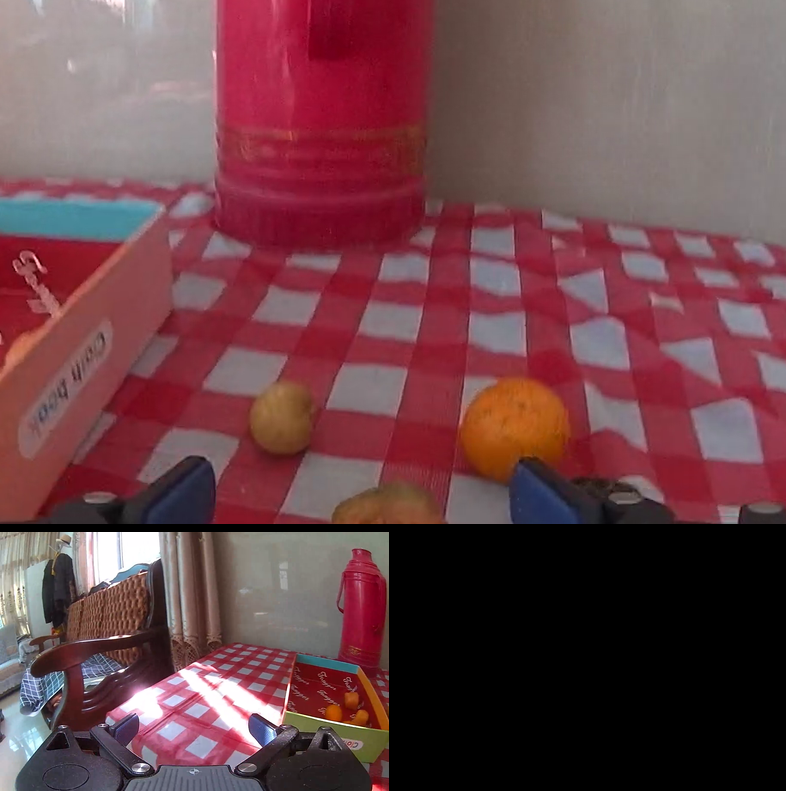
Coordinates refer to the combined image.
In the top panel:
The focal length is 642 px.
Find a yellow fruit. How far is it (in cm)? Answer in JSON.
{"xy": [281, 418], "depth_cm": 22.5}
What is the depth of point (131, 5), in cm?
48.4
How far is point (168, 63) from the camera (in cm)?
50.4
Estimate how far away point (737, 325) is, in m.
0.334
